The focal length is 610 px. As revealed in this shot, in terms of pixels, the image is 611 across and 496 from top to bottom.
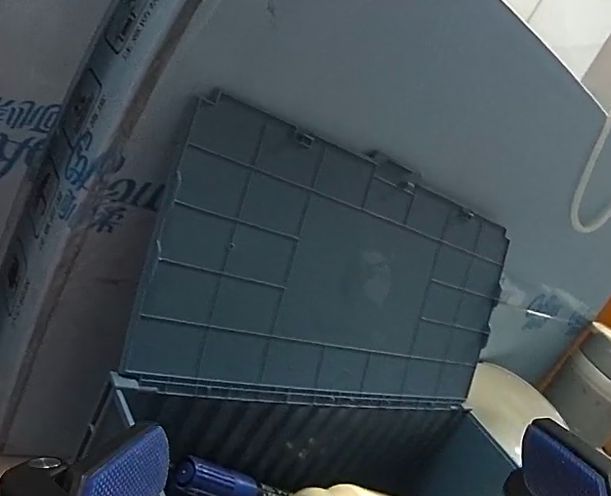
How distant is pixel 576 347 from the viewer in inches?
20.45

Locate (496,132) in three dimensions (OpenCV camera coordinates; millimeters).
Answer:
(94, -58, 290)

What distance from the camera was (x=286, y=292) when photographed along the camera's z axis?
0.237 m

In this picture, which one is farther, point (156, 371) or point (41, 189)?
point (41, 189)

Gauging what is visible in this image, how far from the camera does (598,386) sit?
482 millimetres

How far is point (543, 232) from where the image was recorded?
37.0cm

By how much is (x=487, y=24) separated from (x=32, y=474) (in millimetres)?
240

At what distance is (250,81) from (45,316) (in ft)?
0.379

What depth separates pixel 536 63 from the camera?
27.8cm

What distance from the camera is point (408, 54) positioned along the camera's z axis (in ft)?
0.774

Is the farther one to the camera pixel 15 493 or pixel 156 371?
pixel 156 371

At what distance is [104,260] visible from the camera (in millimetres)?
217

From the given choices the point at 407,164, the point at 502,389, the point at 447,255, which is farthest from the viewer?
the point at 502,389

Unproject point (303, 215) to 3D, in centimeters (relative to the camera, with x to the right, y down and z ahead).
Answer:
(-0.1, -1.3, 23.6)

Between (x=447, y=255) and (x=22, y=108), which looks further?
(x=447, y=255)

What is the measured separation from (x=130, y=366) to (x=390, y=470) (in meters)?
0.182

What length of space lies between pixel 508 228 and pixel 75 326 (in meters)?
0.243

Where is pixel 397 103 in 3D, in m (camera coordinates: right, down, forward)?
(0.037, -0.060, 0.248)

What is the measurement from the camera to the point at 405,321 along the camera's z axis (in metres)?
0.285

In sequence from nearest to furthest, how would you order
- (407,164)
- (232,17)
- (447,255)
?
(232,17), (407,164), (447,255)

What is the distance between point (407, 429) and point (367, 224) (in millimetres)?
118

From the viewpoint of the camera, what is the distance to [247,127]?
0.695 ft

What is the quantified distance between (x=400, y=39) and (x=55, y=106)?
132mm
